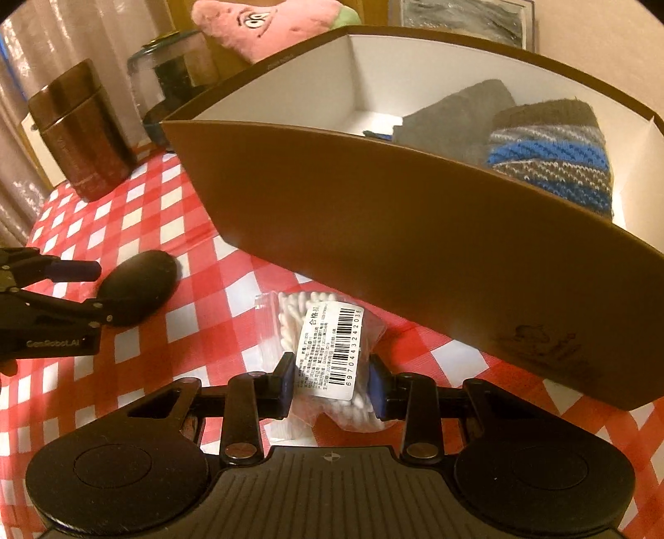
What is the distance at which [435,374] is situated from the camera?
16.6 cm

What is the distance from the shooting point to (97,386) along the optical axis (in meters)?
0.18

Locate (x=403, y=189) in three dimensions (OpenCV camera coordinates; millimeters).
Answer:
(26, -35, 107)

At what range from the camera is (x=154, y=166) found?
34.7 centimetres

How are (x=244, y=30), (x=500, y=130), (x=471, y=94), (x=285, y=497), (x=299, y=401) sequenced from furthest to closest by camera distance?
(x=244, y=30) > (x=471, y=94) > (x=500, y=130) > (x=299, y=401) > (x=285, y=497)

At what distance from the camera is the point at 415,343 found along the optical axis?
6.99 inches

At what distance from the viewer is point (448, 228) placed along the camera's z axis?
0.11 metres

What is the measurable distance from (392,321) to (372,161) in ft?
0.36

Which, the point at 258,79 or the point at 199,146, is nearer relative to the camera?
the point at 199,146

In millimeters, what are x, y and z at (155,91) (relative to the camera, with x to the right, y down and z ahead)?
(-214, -239, 277)

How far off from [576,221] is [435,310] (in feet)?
0.31

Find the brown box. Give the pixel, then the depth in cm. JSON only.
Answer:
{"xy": [373, 231], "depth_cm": 13.5}

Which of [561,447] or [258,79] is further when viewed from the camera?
[258,79]

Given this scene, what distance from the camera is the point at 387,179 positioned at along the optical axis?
107 millimetres

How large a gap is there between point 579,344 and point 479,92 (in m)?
0.23

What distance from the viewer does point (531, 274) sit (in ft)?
0.33

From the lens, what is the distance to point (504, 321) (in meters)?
0.13

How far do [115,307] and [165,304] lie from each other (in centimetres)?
4.9
